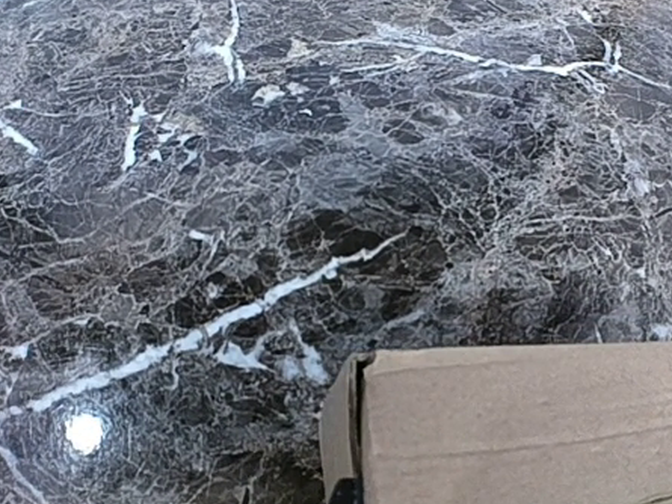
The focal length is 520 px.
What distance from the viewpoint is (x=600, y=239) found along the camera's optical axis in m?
0.227

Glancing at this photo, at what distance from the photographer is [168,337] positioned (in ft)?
0.650

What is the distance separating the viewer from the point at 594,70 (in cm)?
27.5

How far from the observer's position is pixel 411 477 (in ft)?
0.266

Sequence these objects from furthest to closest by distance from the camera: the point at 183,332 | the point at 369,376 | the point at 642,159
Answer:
1. the point at 642,159
2. the point at 183,332
3. the point at 369,376

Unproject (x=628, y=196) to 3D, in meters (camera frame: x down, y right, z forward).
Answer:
(-0.027, 0.152, 0.238)

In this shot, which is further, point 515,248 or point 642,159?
point 642,159

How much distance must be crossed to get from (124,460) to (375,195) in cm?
15.3

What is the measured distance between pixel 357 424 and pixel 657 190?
9.08 inches

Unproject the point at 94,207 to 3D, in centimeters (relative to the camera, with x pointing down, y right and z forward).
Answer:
(-1.9, -11.1, 21.9)

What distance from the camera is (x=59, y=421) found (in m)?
0.180

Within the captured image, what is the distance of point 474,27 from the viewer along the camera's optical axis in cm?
28.1

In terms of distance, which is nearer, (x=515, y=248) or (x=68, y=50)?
(x=515, y=248)

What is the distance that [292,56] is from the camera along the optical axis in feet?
0.857

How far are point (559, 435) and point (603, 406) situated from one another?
0.049 ft

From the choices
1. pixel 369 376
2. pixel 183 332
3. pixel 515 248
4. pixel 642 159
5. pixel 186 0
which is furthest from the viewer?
pixel 186 0

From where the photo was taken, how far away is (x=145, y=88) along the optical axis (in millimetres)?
248

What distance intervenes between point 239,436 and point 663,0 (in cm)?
42.2

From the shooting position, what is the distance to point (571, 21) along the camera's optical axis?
292mm

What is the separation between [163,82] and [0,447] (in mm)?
192

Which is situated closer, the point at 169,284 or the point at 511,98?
the point at 169,284

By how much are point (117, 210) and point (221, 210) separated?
49mm

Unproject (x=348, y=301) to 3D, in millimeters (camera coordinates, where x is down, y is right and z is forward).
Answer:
(20, 5, 209)
